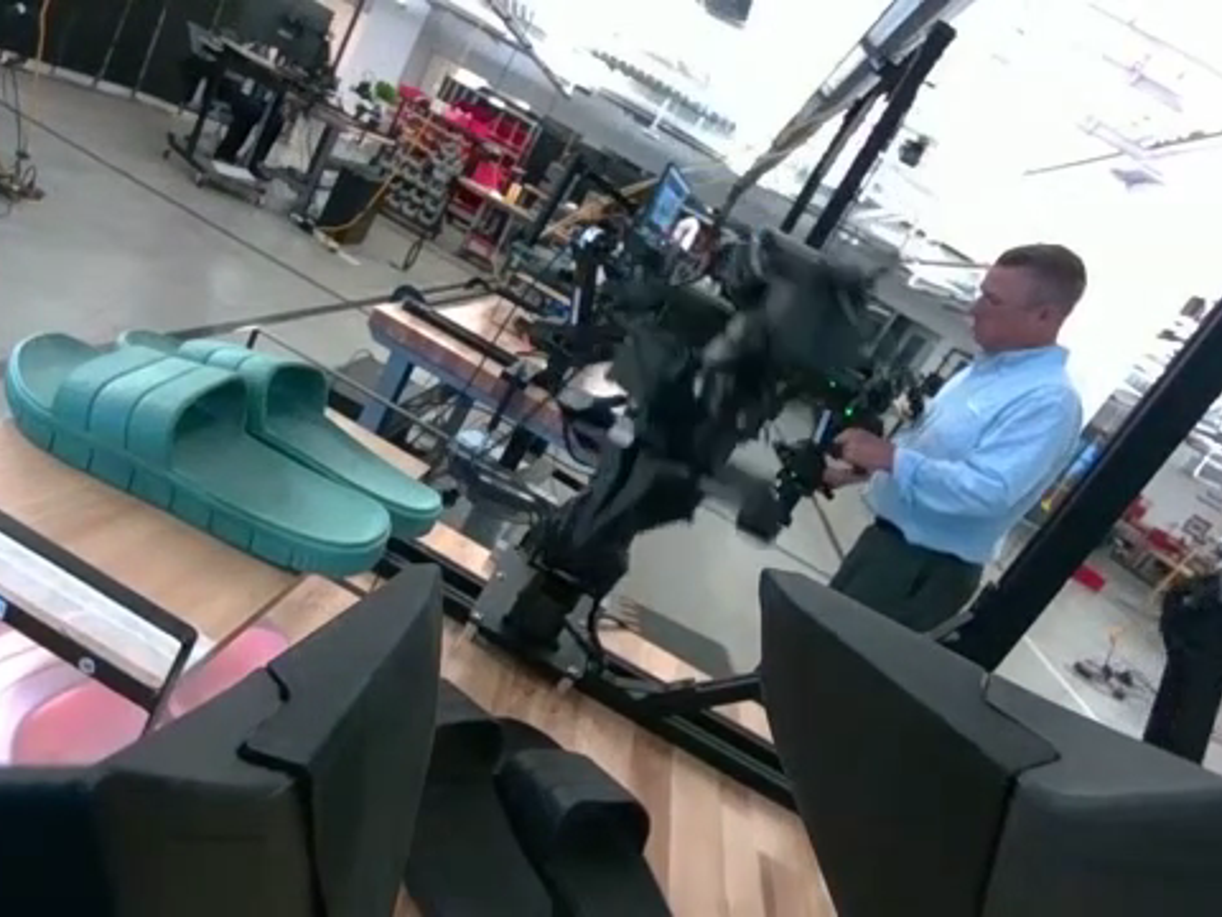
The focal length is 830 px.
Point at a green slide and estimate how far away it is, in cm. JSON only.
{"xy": [133, 411], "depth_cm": 46.8}
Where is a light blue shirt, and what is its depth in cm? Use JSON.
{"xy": [986, 447], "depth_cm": 180.5}
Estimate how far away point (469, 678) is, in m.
0.75
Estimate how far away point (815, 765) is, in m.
0.09
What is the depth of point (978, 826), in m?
0.06
